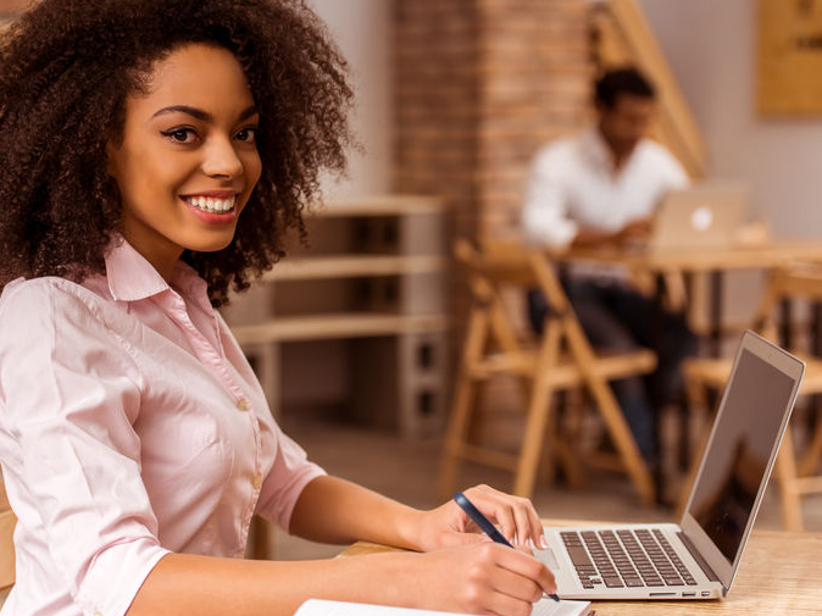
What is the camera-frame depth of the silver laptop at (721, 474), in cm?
148.3
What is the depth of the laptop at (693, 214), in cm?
496.5
